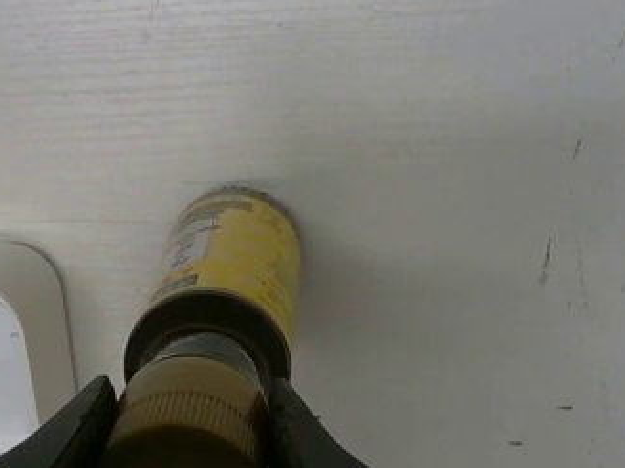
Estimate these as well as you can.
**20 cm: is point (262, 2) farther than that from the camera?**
Yes

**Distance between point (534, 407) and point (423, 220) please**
That's roughly 8.1 cm.

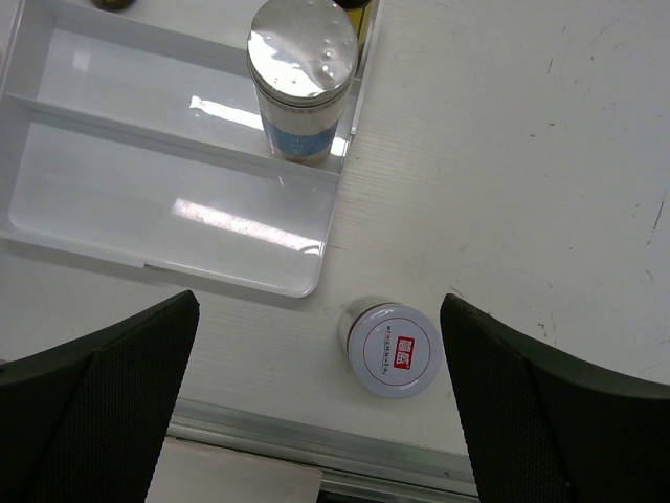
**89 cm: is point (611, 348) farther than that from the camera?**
No

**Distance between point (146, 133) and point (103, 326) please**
That's roughly 16.7 cm.

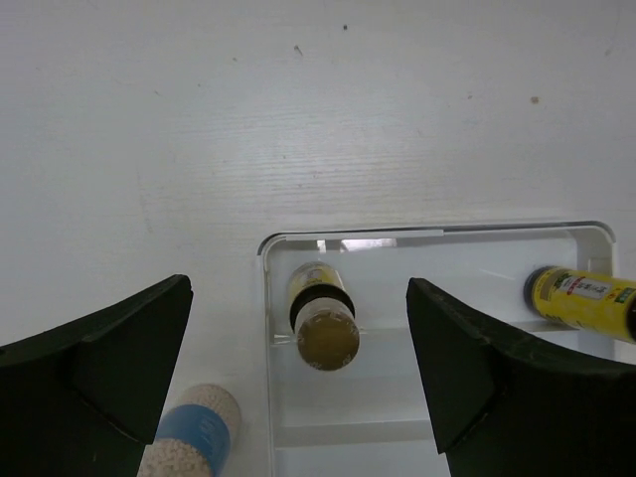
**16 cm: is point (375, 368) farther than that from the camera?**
Yes

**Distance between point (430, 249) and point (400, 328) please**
That's roughly 7.0 cm.

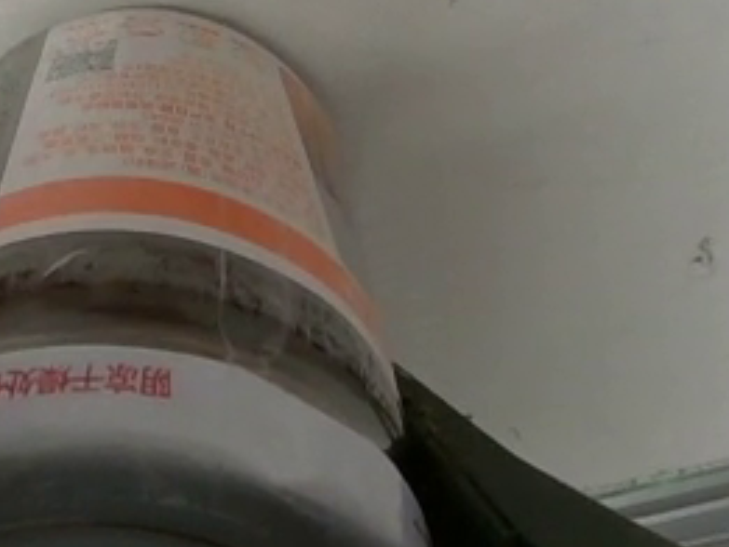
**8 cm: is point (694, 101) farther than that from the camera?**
Yes

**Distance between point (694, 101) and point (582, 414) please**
That's roughly 6.3 cm.

